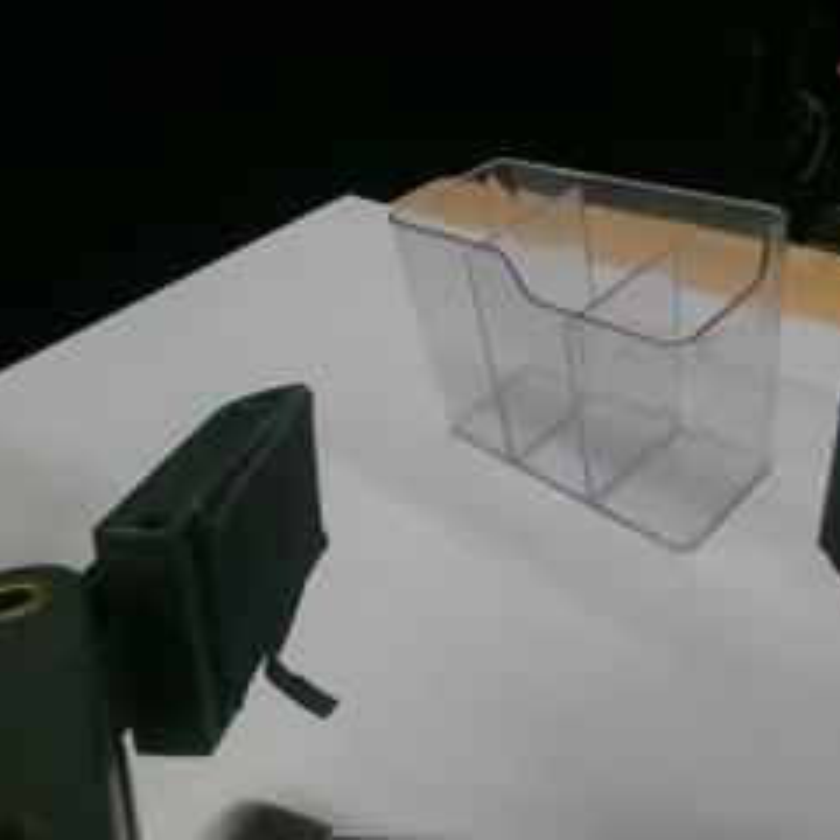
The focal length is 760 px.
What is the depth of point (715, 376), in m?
0.225
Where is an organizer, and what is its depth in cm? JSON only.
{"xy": [547, 253], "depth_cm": 27.6}
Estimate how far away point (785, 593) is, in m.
0.242
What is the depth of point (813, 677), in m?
0.218
